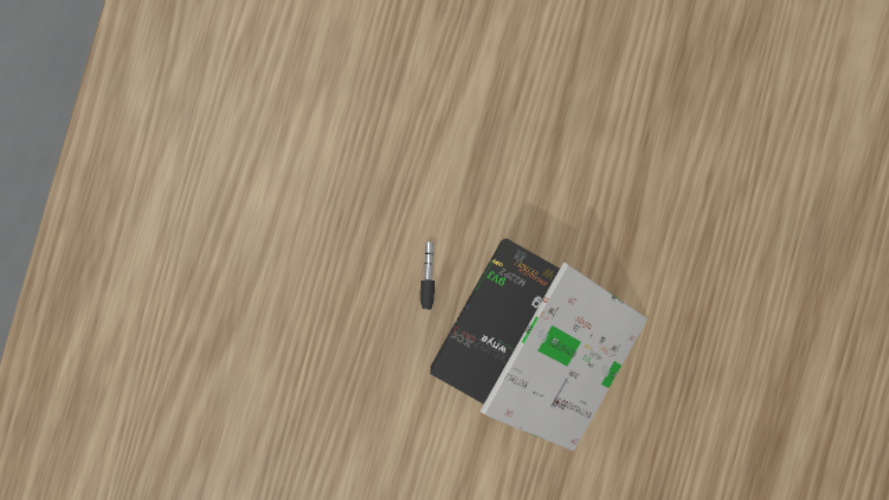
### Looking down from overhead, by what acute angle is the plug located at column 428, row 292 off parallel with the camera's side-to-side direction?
87 deg.

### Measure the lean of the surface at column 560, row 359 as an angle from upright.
44 deg.

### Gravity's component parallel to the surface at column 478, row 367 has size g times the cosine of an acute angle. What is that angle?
90 deg.

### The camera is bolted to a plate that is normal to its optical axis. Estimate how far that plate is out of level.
1 deg.

